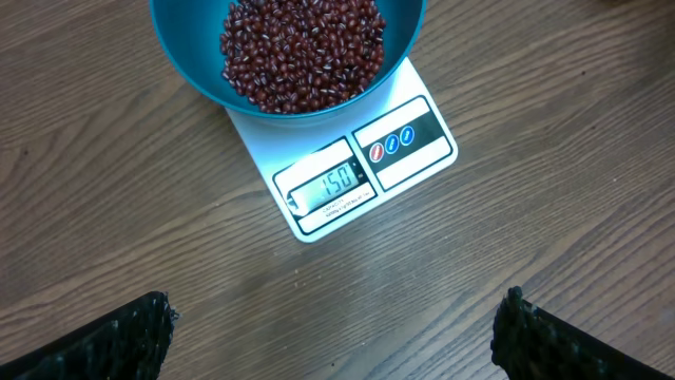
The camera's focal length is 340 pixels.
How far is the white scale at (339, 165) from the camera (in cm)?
27.8
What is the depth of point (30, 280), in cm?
28.3
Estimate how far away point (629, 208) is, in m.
0.294
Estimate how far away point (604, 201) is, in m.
0.294
